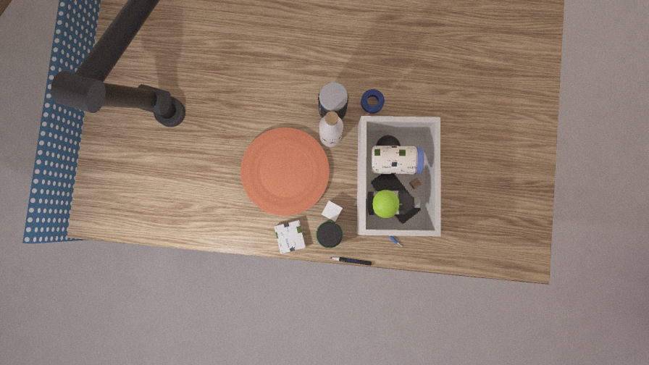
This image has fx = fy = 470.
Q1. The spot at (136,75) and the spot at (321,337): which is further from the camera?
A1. spot at (321,337)

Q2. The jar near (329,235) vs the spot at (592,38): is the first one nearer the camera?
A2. yes

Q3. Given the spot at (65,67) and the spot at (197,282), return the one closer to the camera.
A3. spot at (65,67)

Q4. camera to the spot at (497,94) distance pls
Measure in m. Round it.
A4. 1.3

